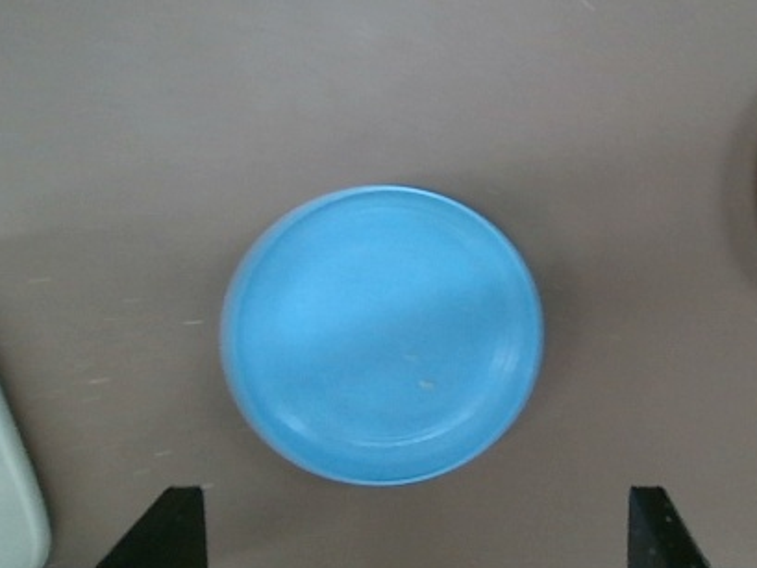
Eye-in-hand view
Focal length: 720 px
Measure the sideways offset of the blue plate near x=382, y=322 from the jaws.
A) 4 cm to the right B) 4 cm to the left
B
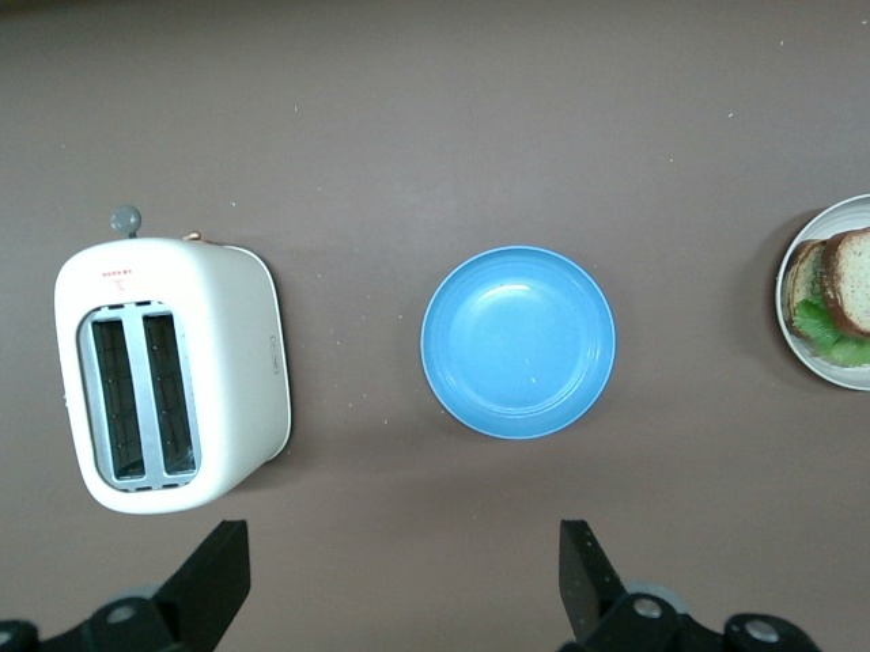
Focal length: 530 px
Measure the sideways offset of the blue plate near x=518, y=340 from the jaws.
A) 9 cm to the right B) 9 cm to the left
A
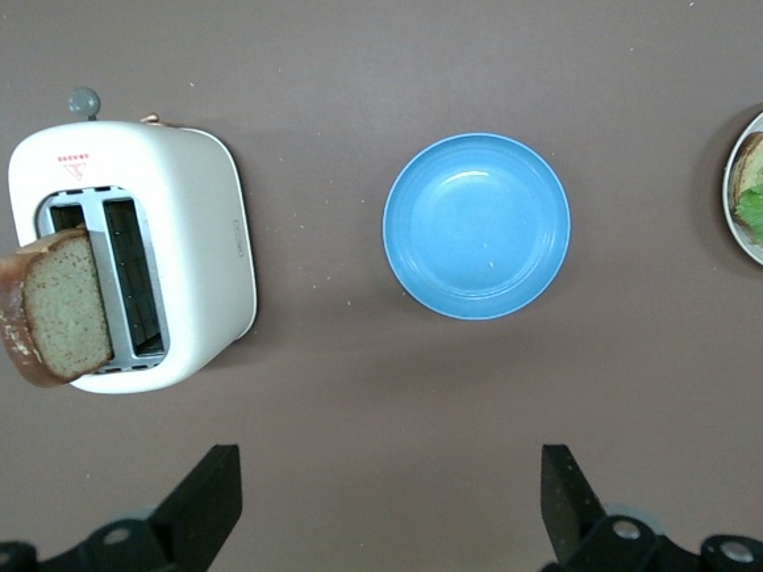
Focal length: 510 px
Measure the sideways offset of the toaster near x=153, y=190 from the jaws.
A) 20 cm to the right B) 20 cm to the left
B
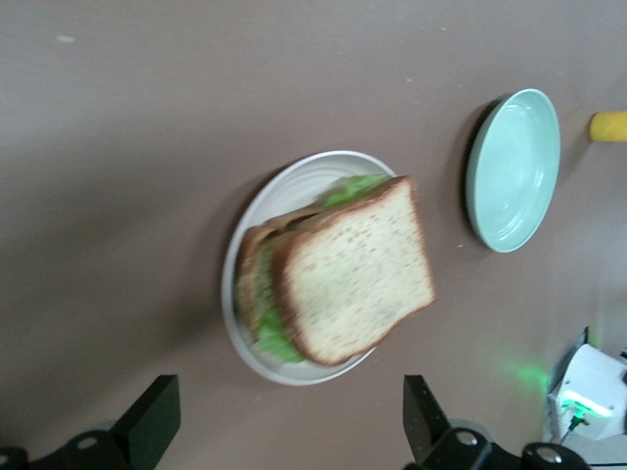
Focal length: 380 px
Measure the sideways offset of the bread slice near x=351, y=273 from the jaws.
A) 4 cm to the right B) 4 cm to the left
A
